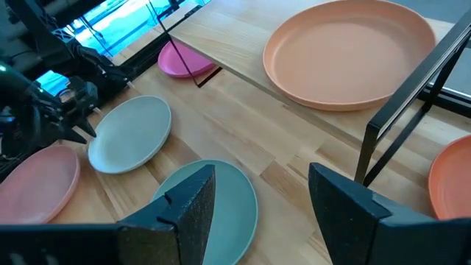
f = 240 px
### What's the remaining forward stroke to the tan plate near column 347, row 48?
22.3 centimeters

### Is the gripper more to the left than the orange plate near column 450, row 170 is?
yes

### Left/right offset of the tan plate near column 347, row 48 with respect to the end effector?
12.5 centimeters right

### How far does the hand have to reach forward to get level with the orange plate near column 450, row 170?
18.4 centimeters

